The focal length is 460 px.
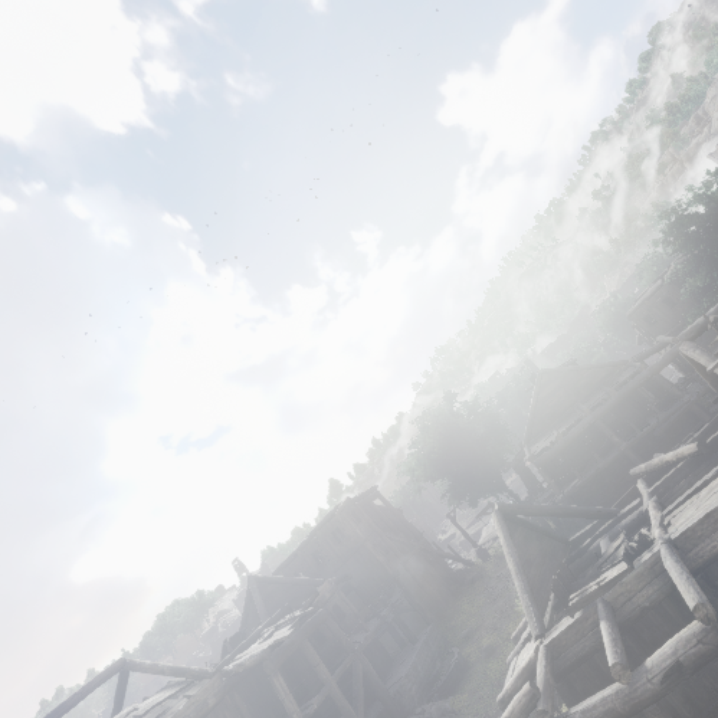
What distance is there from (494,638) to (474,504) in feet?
55.9

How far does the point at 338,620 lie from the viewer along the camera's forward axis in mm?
26851

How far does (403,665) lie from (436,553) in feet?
44.4

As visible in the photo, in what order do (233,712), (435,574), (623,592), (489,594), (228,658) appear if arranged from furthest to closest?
(435,574) > (489,594) > (228,658) > (233,712) > (623,592)

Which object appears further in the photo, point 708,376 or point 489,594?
point 489,594

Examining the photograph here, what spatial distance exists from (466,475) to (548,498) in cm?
1220

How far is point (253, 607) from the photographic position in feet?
100

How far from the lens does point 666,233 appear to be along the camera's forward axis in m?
30.6

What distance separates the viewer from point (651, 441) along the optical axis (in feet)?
93.7

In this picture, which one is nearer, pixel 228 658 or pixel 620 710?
pixel 620 710

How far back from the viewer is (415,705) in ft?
72.5

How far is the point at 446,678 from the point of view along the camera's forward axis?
894 inches

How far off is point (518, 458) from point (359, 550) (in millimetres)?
13759

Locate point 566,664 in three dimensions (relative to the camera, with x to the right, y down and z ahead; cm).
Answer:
(561, 817, 1318)

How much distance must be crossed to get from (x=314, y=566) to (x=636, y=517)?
2362 cm

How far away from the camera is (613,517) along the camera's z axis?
18486 mm

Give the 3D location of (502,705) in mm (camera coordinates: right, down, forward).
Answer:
(4224, 10062, 14375)

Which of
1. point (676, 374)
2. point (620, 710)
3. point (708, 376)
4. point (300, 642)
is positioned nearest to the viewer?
point (620, 710)

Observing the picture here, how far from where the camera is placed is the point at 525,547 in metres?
18.4

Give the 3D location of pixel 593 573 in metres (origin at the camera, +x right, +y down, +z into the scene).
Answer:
(7.08, 6.38, 14.44)

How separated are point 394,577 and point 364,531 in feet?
15.6

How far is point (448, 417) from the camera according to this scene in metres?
41.3

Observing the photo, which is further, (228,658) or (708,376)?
(228,658)
